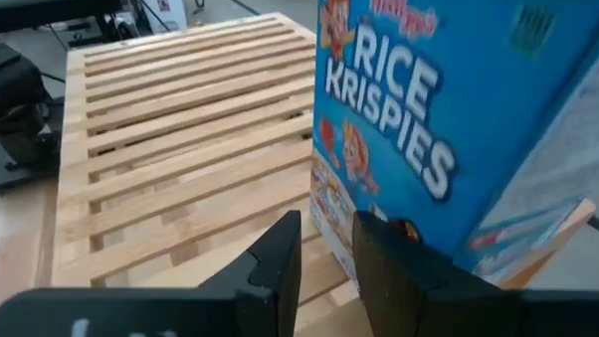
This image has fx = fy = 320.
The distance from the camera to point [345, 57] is 3.8 in.
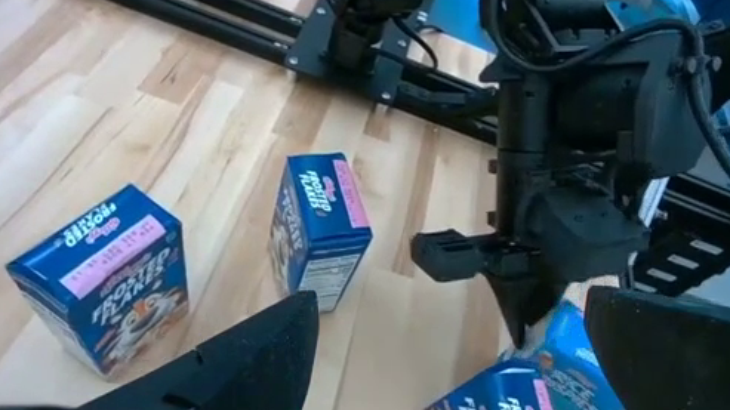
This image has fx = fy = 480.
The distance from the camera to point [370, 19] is 19.8 in.
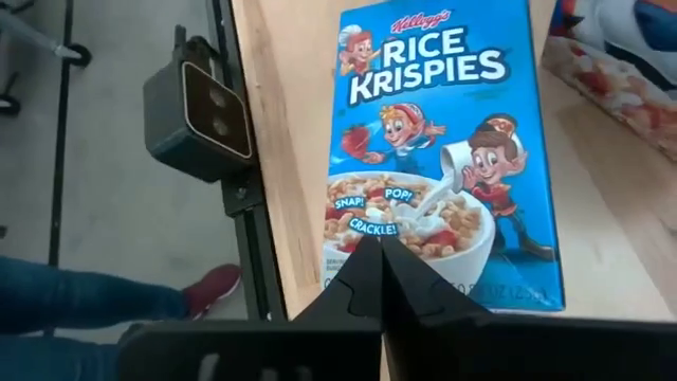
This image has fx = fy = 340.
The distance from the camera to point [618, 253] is 4.7 in.
